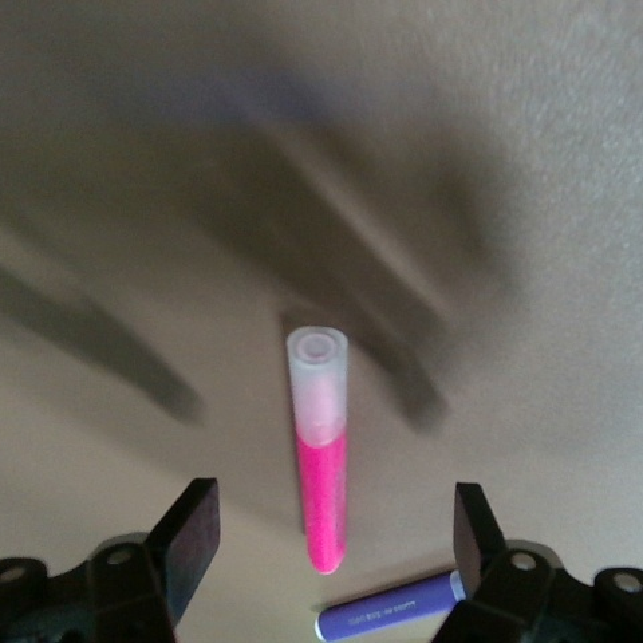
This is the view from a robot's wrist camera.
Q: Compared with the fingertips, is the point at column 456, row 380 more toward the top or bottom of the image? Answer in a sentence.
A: The point at column 456, row 380 is closer to the top edge than the fingertips.
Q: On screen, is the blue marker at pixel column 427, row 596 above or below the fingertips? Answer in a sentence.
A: In the camera image, the blue marker at pixel column 427, row 596 is below the fingertips.
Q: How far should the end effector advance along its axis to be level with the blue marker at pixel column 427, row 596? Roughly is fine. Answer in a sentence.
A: Measured along the approach axis, the fingertips are short of the blue marker at pixel column 427, row 596 by 8 cm.
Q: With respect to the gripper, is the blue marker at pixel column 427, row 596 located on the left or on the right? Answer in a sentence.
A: From the hand's current position, the blue marker at pixel column 427, row 596 is to the right.
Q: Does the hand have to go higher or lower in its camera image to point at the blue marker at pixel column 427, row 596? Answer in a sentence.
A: To point right at the blue marker at pixel column 427, row 596, the image-frame shift for the gripper is down.
